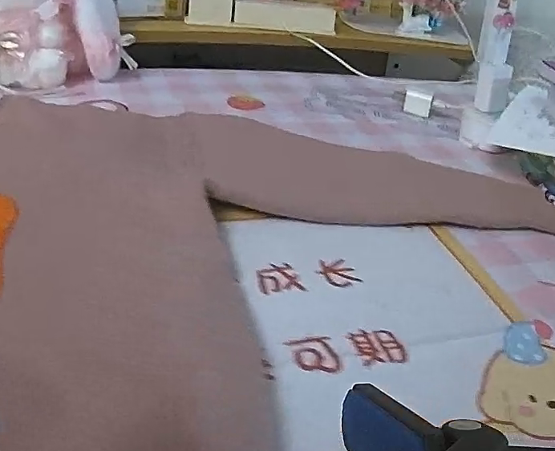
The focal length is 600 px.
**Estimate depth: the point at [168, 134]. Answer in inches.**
About 18.3in.

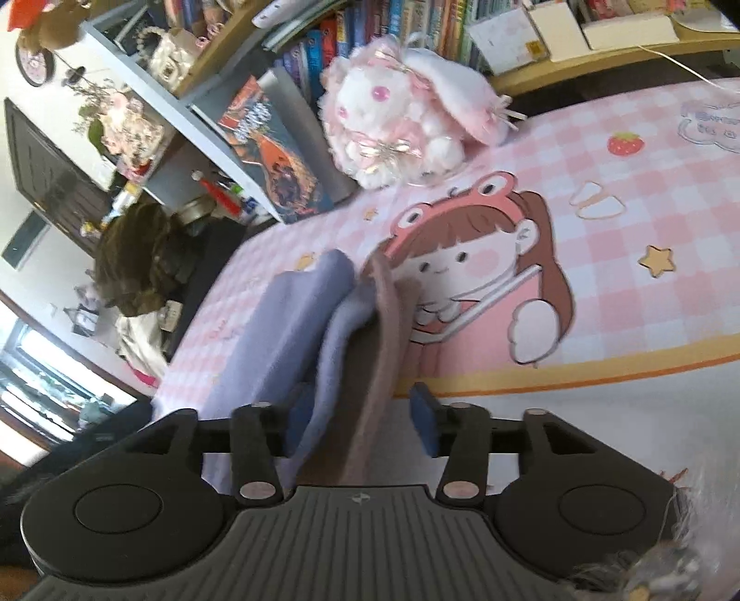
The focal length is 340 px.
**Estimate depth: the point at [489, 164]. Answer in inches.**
About 12.6in.

